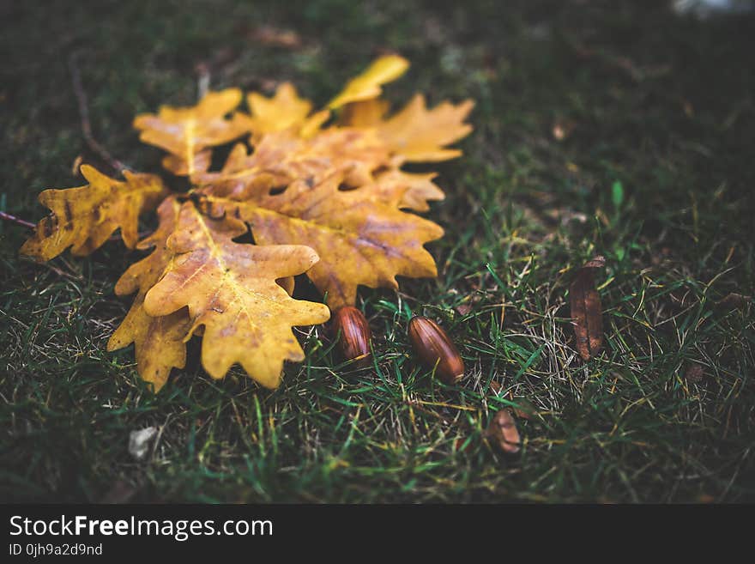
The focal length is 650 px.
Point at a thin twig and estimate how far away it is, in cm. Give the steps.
Location: (86, 118)
Opposite edges: (69, 57), (117, 172)
Size in pixels = √((117 - 69)² + (172 - 57)²) = 125 px
Physical size ≈ 5.8 cm
Depth = focal length · physical size / size in pixels = 650 · 5.8 / 125 = 30.2 cm
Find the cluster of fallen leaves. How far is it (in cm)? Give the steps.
Location: (268, 197)
Opposite edges: (21, 251), (468, 131)
Size in pixels = √((468 - 21)² + (251 - 131)²) = 463 px
Physical size ≈ 17.4 cm
Depth = focal length · physical size / size in pixels = 650 · 17.4 / 463 = 24.4 cm
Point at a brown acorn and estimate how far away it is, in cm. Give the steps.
Location: (436, 349)
Opposite edges: (412, 318), (459, 379)
Size in pixels = √((459 - 412)² + (379 - 318)²) = 77 px
Physical size ≈ 2.8 cm
Depth = focal length · physical size / size in pixels = 650 · 2.8 / 77 = 23.6 cm
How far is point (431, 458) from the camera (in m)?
0.223
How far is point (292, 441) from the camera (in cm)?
22.5
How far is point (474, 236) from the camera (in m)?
0.282
